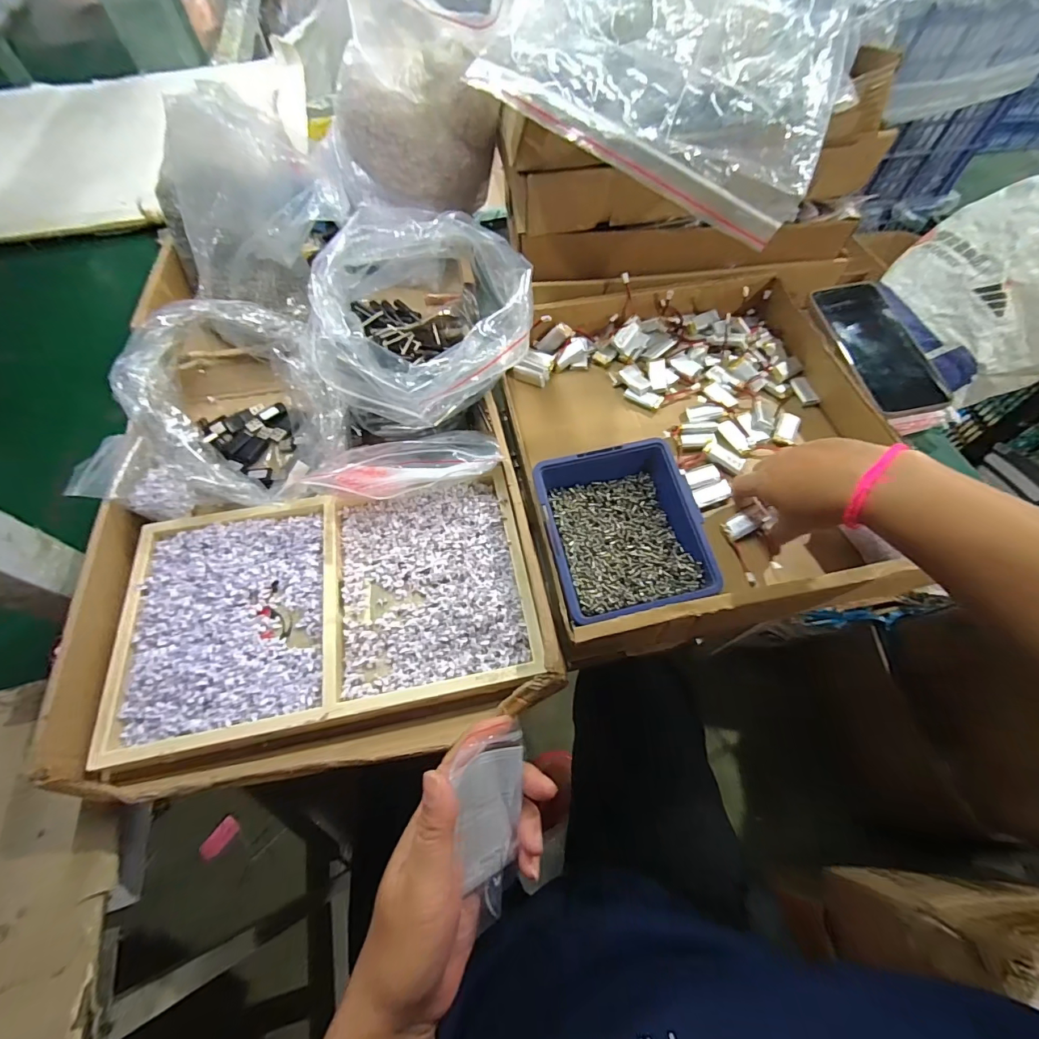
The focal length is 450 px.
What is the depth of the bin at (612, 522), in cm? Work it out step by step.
Opposite edges: (606, 448), (647, 609)
True size across the view ~ 14.2 cm
Size in the image = sqrt((647 - 606)**2 + (609 - 448)**2) = 166 px
Depth = focal length * true size / size in the image = 450 * 14.2 / 166 = 38.5 cm
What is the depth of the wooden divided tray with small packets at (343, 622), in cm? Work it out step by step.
Opposite edges: (109, 662), (528, 576)
True size across the view ~ 36.0 cm
Size in the image = sqrt((528 - 109)**2 + (662 - 576)**2) = 428 px
Depth = focal length * true size / size in the image = 450 * 36.0 / 428 = 37.9 cm
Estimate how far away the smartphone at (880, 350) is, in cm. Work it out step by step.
Opposite edges: (836, 286), (925, 413)
True size across the view ~ 15.8 cm
Size in the image = sqrt((925 - 836)**2 + (413 - 286)**2) = 155 px
Depth = focal length * true size / size in the image = 450 * 15.8 / 155 = 45.9 cm
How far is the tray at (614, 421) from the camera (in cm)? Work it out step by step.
Opposite edges: (646, 278), (724, 640)
True size across the view ~ 36.7 cm
Size in the image = sqrt((724 - 646)**2 + (640 - 278)**2) = 370 px
Depth = focal length * true size / size in the image = 450 * 36.7 / 370 = 44.6 cm
